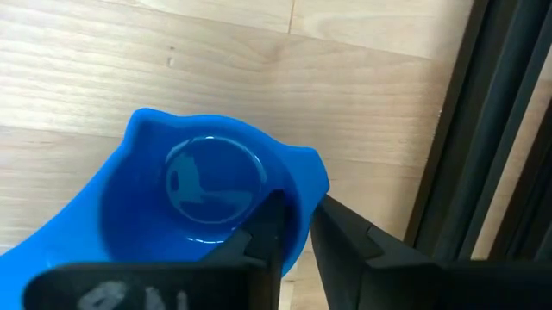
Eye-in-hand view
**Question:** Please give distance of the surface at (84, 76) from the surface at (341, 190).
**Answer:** 11.5 centimeters

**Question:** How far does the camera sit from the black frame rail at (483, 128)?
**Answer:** 11.5 centimeters

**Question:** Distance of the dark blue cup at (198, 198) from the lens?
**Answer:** 11.3 centimeters

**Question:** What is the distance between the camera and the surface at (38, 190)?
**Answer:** 10.9 centimeters

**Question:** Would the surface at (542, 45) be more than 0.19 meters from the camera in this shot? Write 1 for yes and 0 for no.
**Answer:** 0

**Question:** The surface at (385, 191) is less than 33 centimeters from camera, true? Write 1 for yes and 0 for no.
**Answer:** 1

